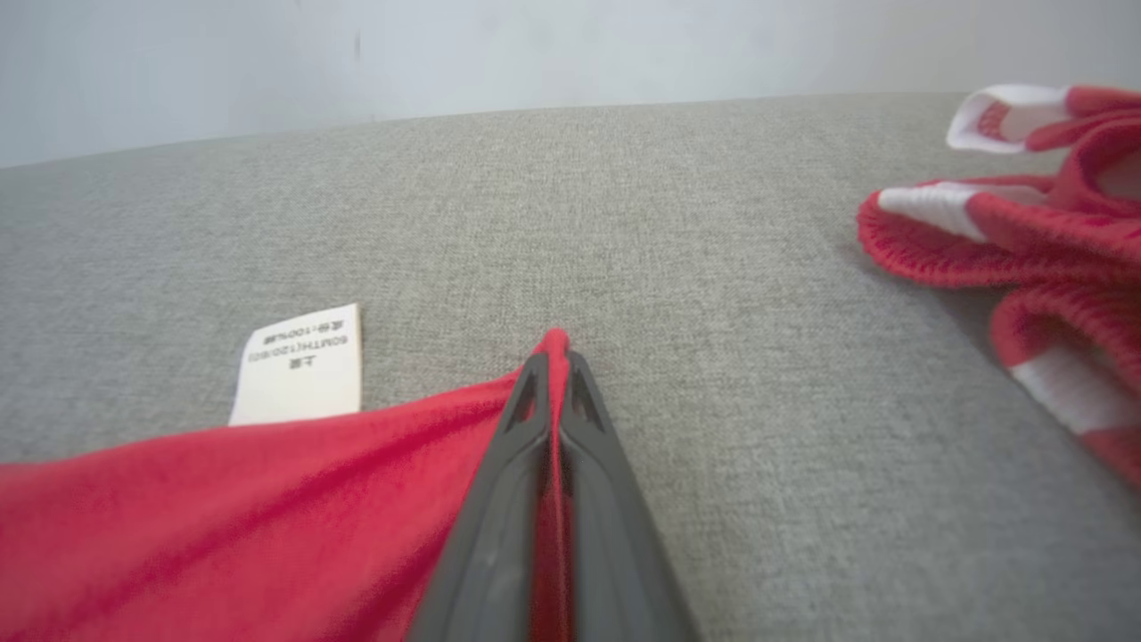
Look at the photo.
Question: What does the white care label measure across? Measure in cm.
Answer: I'd estimate 3.0 centimetres.

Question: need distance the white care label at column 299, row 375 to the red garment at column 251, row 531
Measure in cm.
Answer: 3.4 centimetres or so.

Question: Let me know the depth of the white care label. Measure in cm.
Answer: I'd say 10.1 centimetres.

